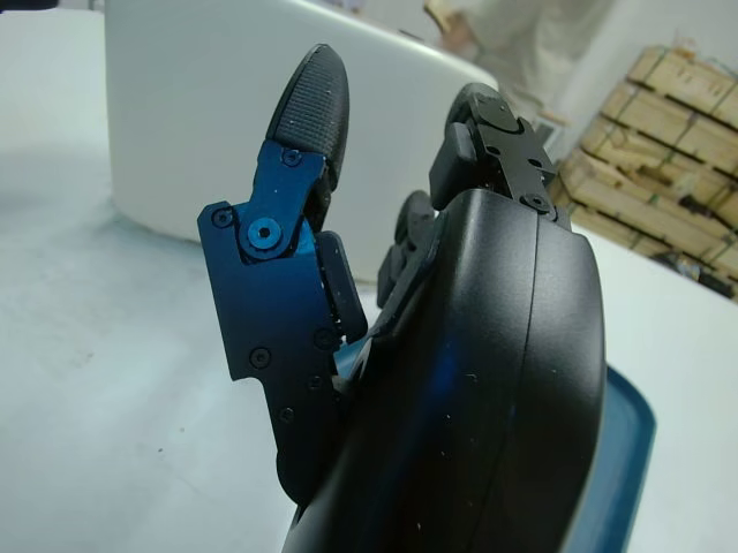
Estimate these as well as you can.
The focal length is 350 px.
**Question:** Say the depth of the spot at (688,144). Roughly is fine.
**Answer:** 2259 millimeters, roughly.

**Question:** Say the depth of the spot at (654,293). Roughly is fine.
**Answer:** 488 millimeters, roughly.

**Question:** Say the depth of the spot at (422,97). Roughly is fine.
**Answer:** 183 millimeters, roughly.

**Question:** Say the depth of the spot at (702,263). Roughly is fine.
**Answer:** 2299 millimeters, roughly.

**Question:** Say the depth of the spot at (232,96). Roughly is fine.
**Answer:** 174 millimeters, roughly.

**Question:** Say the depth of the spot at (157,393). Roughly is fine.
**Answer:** 162 millimeters, roughly.

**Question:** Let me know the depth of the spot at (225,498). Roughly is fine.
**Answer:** The camera is 142 millimeters from the spot at (225,498).

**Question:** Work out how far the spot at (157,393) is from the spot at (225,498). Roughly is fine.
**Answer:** I'd say 57 millimeters.

